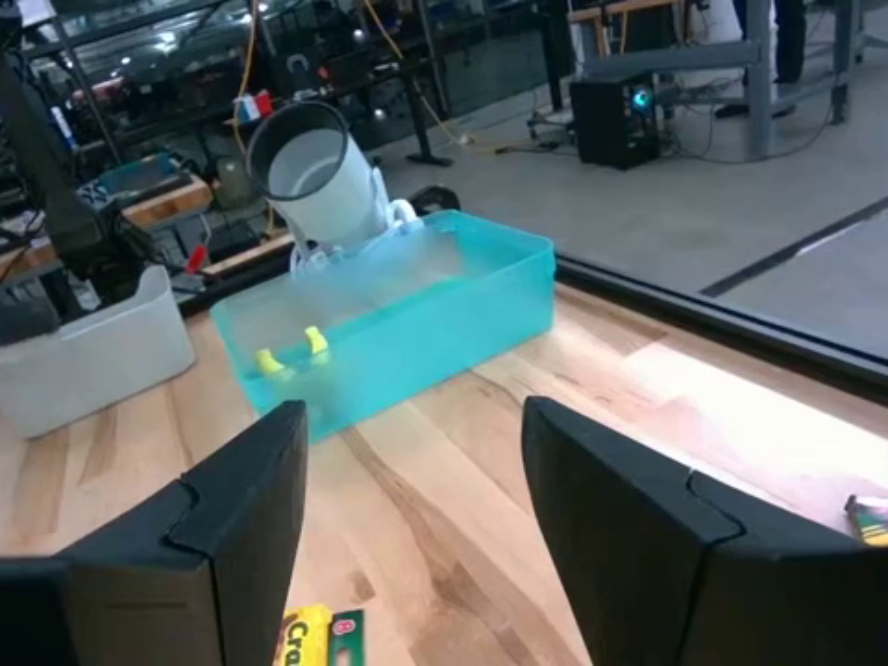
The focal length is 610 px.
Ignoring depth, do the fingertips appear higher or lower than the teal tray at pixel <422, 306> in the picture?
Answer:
lower
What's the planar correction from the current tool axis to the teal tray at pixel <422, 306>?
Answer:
right by 1.0 inches / down by 3.0 inches
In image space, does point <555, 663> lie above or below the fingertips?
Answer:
below
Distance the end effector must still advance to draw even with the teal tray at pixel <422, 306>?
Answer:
around 11.8 inches
